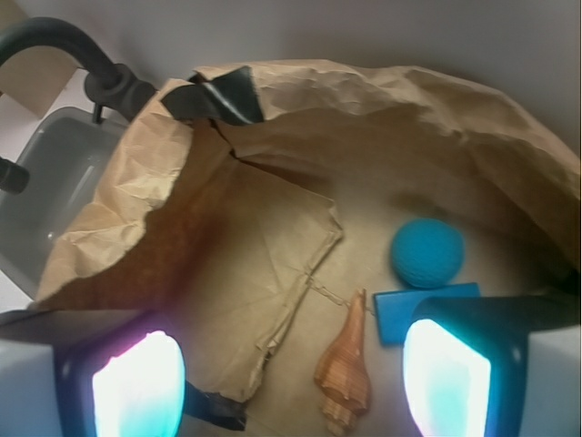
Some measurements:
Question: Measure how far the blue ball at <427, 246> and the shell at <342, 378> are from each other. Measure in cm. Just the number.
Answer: 8.8

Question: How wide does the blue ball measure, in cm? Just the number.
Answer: 4.0

